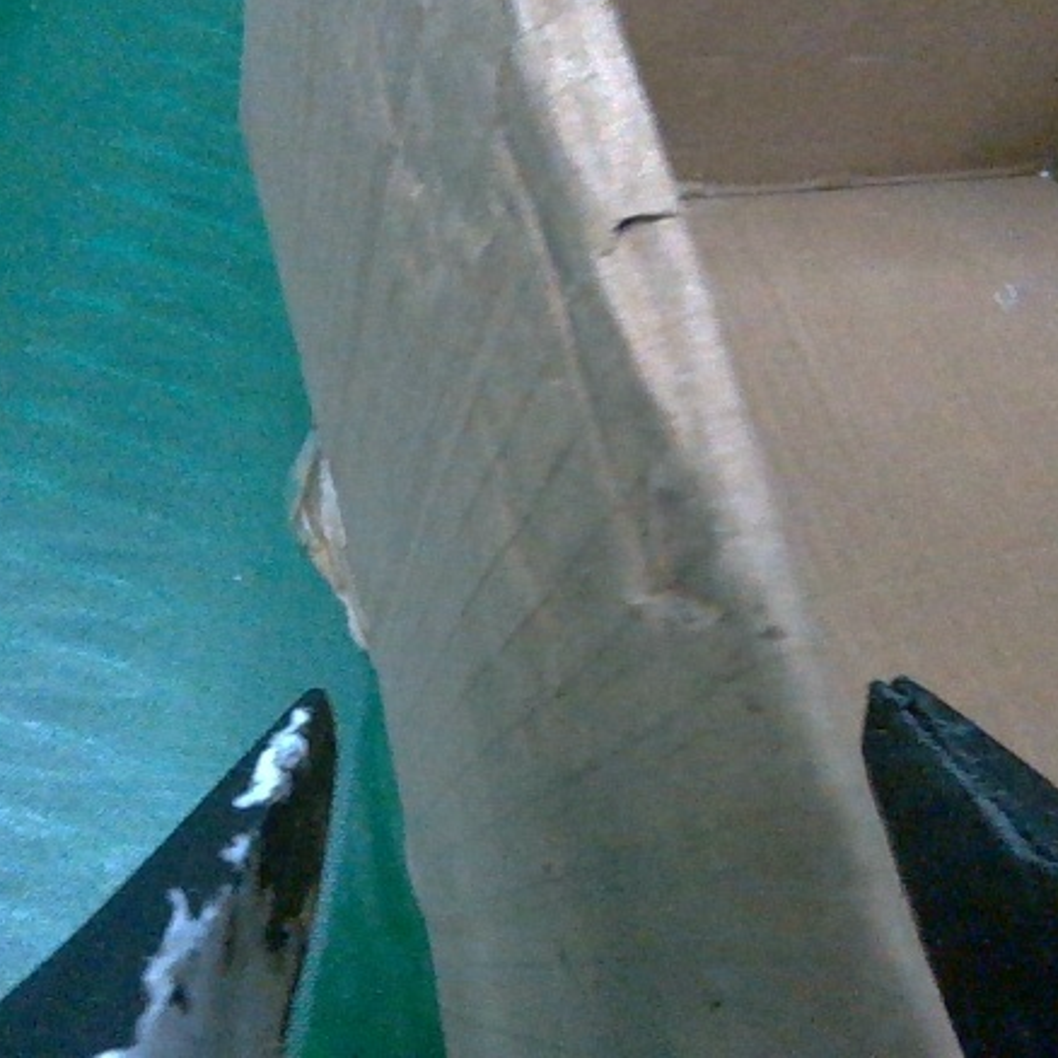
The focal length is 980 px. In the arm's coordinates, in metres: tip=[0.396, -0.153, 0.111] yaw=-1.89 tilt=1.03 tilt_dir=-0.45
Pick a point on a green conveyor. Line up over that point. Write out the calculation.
Green conveyor: pixel (27, 600)
Spot straight below the gripper: (607, 722)
Error right in the picture ≈ -0.100 m
Error up in the picture ≈ 0.065 m
Picture right, in the arm's axes = (cos(yaw), sin(yaw)) = (cos(-1.89), sin(-1.89)) = (-0.314, -0.949)
Picture up, in the arm's axes = (-sin(yaw), cos(yaw)) = (0.949, -0.314)
Move = error right × picture right + error up × picture up = -0.100 × (-0.314, -0.949) + 0.065 × (0.949, -0.314) = (0.093, 0.074) m
New position = tip + move = (0.396, -0.153) + (0.093, 0.074) = (0.489, -0.079) m
Length of the move = √(0.093² + 0.074²) = 0.119 m
Lined up already (within 0.02 m)? 0.119 ≥ 0.02, so no
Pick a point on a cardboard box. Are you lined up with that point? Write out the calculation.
Cardboard box: pixel (779, 274)
Spot straight below the gripper: (607, 722)
Error right in the picture ≈ 0.110 m
Error up in the picture ≈ 0.191 m
Picture right, in the arm's axes = (cos(yaw), sin(yaw)) = (cos(-1.89), sin(-1.89)) = (-0.314, -0.949)
Picture up, in the arm's axes = (-sin(yaw), cos(yaw)) = (0.949, -0.314)
Move = error right × picture right + error up × picture up = 0.110 × (-0.314, -0.949) + 0.191 × (0.949, -0.314) = (0.147, -0.164) m
New position = tip + move = (0.396, -0.153) + (0.147, -0.164) = (0.543, -0.317) m
Length of the move = √(0.147² + (-0.164)²) = 0.220 m
Lined up (within 0.02 m)? 0.220 ≥ 0.02, so no
